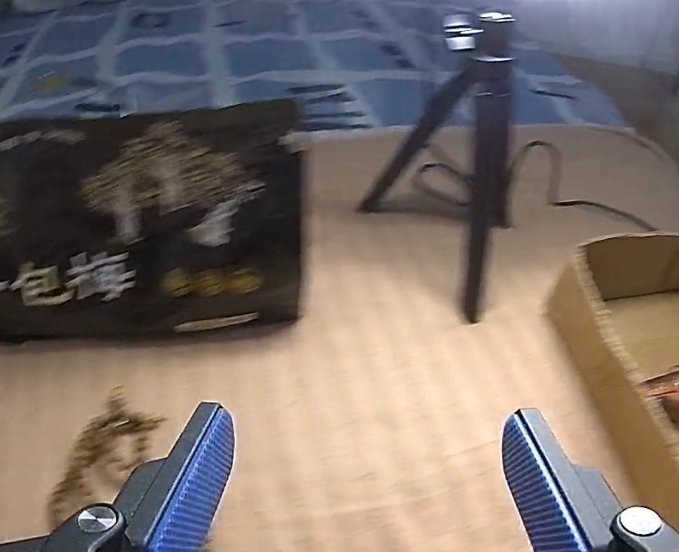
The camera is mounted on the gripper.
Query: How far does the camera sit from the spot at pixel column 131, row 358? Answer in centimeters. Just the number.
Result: 31.1
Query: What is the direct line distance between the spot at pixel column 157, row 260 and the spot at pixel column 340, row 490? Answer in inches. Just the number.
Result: 6.4
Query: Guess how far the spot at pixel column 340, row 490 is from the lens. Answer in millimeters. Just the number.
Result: 266
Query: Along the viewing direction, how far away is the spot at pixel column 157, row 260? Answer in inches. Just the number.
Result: 11.5
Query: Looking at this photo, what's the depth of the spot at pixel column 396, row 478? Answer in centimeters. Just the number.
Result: 27.3
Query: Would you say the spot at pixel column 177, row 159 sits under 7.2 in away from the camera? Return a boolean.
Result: false
